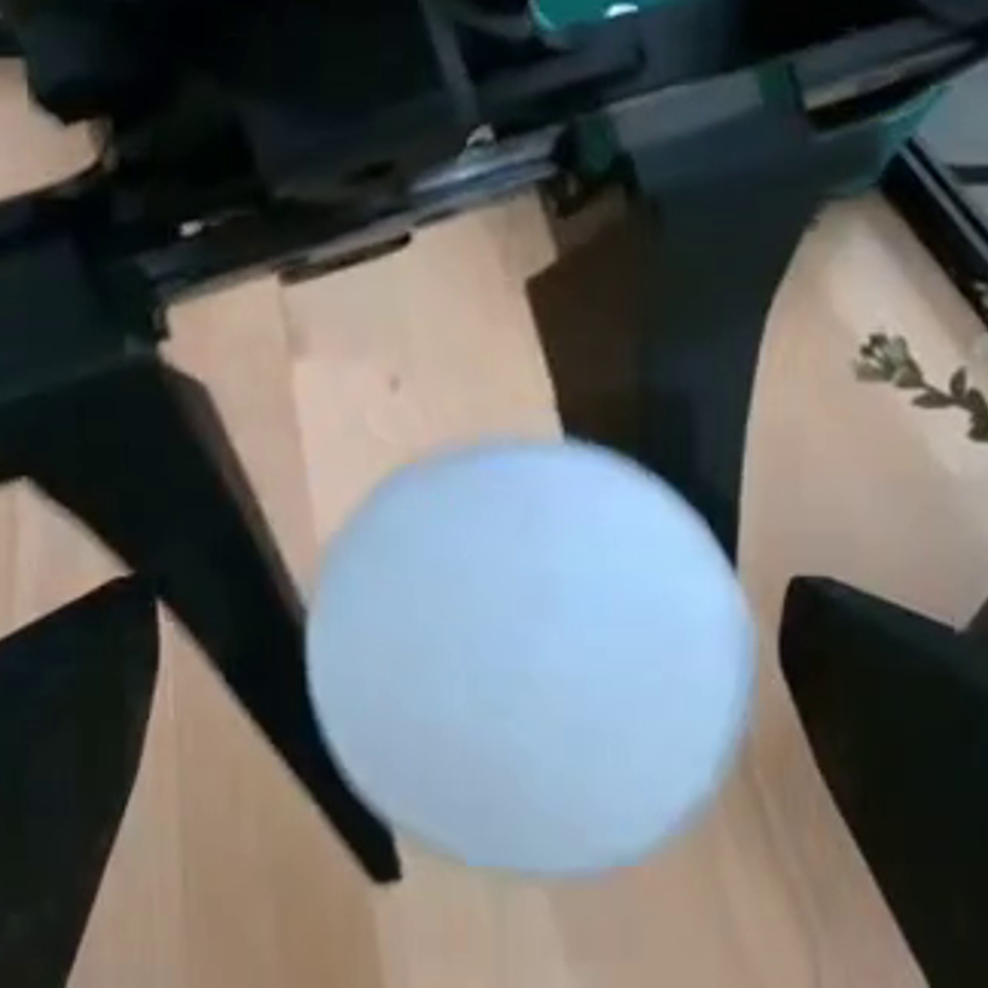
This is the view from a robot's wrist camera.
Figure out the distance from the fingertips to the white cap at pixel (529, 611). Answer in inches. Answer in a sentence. Distance from the claw tips to the white cap at pixel (529, 611) is estimated at 0.4 inches.
